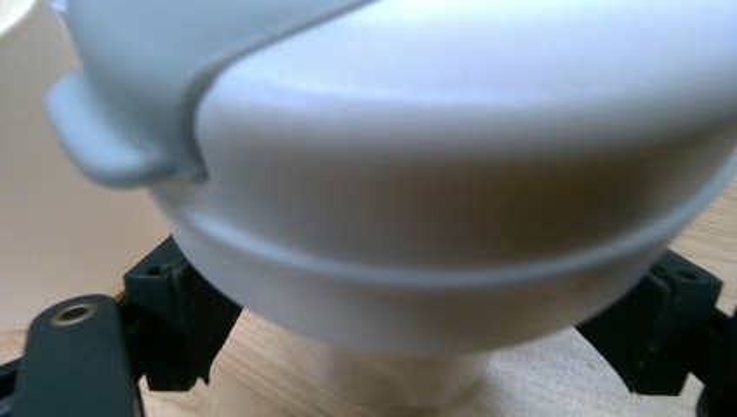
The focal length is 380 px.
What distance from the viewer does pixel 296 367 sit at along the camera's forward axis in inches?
4.96

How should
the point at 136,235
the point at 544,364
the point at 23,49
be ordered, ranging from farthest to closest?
the point at 136,235, the point at 544,364, the point at 23,49

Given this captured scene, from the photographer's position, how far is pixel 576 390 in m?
0.12

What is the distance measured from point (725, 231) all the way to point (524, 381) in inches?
4.33

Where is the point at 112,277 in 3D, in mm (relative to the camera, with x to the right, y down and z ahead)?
(-96, 26, 141)

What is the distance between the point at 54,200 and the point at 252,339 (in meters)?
0.07

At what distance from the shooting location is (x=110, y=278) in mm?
141

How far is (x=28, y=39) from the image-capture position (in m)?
0.09

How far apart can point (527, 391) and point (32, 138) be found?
16.0cm

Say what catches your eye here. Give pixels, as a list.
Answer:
- cup [435, 174]

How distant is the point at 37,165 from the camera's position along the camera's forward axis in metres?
0.10

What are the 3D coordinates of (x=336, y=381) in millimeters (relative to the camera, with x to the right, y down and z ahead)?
(-9, 49, 105)

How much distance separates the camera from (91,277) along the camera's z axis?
135mm

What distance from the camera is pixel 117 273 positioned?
0.14 metres

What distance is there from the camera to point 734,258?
145 mm

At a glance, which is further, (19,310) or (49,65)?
(19,310)

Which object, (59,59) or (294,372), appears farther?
(294,372)
